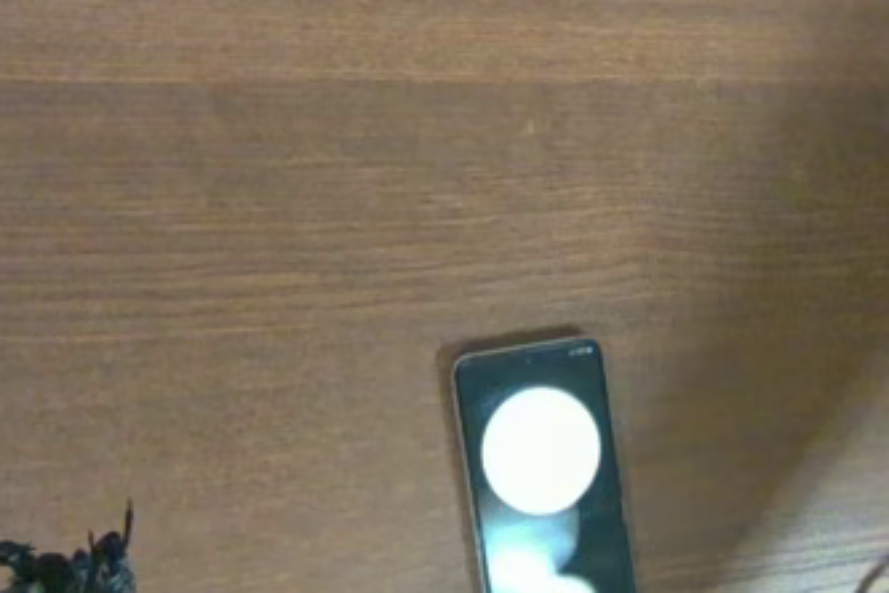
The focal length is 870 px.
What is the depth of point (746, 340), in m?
0.44
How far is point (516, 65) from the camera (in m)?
0.40
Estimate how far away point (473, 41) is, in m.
0.40
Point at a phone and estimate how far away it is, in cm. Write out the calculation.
Location: (543, 476)
Edges: (477, 539), (625, 517)
Span in pixels = sqrt((625 - 477)^2 + (539 - 517)^2) = 150 px
Physical span ≈ 7.0 cm
Depth = focal length * physical span / span in pixels = 870 * 7.0 / 150 = 40.6 cm
